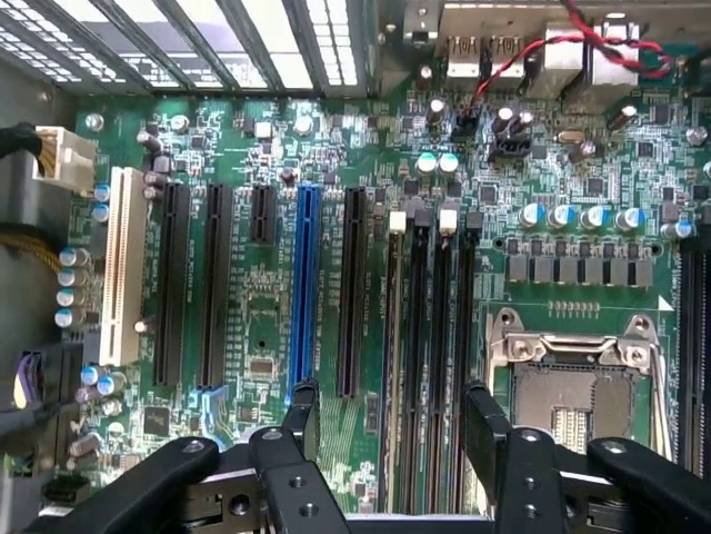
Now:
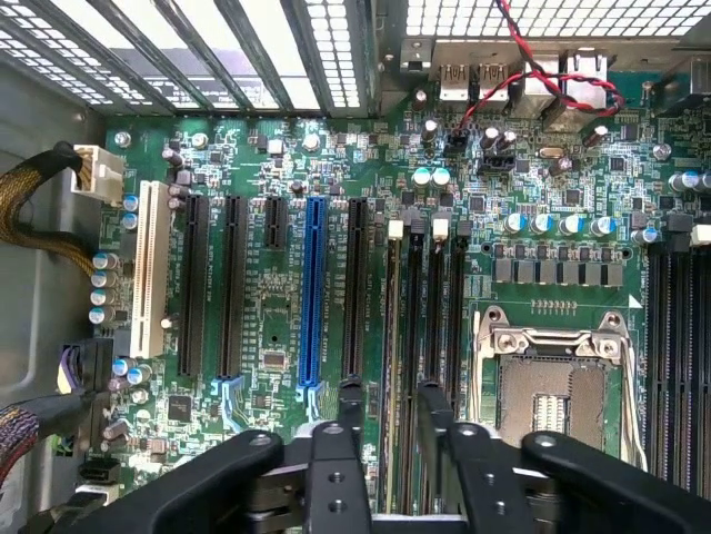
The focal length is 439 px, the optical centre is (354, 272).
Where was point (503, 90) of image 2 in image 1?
[519, 65]
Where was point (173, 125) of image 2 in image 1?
[151, 106]
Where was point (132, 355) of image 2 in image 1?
[102, 362]
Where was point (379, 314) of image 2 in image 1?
[379, 317]
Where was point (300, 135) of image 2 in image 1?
[291, 117]
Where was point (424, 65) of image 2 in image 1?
[431, 35]
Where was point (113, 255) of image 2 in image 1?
[84, 250]
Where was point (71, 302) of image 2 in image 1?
[35, 302]
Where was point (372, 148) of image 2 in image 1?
[371, 132]
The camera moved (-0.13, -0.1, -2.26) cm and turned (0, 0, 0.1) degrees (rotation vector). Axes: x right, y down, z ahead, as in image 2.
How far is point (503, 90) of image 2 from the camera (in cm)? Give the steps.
Same point in image 1: (519, 65)
Lens distortion: small
Without the rotation = (519, 65) rotated by (0, 0, -0.1) degrees = (519, 65)
Shift in y = 65 - 90 = -25 px
Pixels from centre = 65 - 272 = -207 px
Depth = (focal length · move down - pixels from centre · move ahead) / shift = (439 · (-0.1) - (-207) · (-2.26)) / (-25) = (-43.9 - 467.82) / (-25) = -511.72 / (-25) = 20.5 cm
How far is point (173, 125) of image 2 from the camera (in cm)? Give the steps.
Same point in image 1: (151, 106)
Lens distortion: small
Without the rotation = (151, 106) rotated by (0, 0, -0.1) degrees = (151, 106)
Shift in x = 151 - 173 = -22 px
Pixels from centre = 151 - 354 = -203 px
Depth = (focal length · move right - pixels from centre · move ahead) / shift = (439 · (-0.13) - (-203) · (-2.26)) / (-22) = (-57.07 - 458.78) / (-22) = -515.85 / (-22) = 23.4 cm
